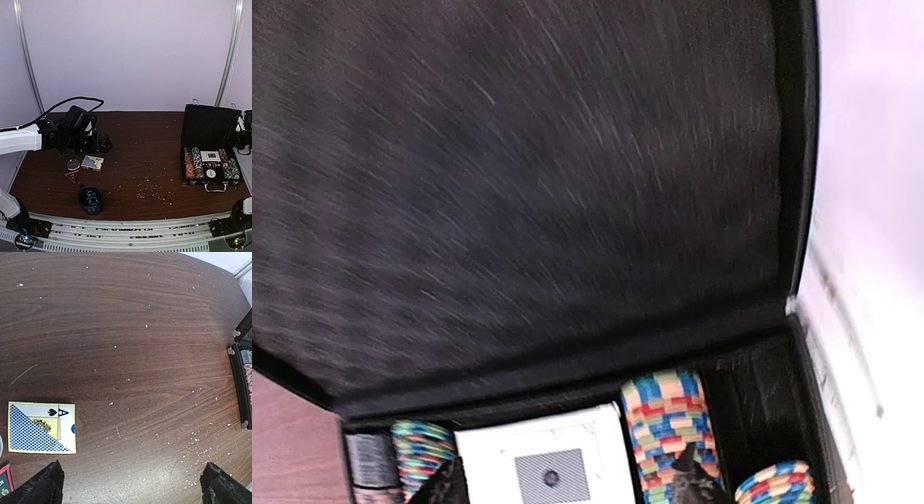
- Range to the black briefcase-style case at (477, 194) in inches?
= 4.8
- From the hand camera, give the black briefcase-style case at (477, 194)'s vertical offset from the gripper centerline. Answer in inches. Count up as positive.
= +2.4
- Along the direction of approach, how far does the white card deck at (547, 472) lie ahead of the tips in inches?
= 2.5
